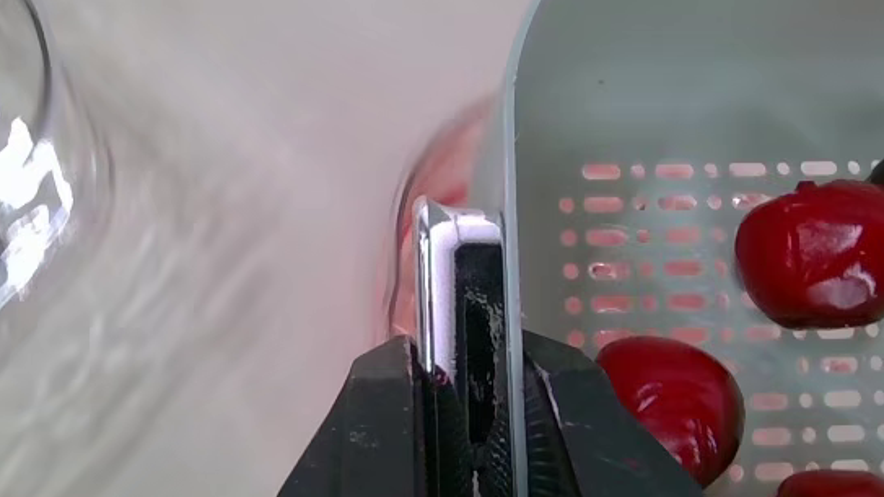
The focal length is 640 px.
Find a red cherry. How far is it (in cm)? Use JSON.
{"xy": [827, 251], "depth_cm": 12.7}
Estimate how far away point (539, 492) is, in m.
0.070
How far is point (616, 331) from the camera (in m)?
0.141
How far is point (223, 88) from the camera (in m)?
0.225
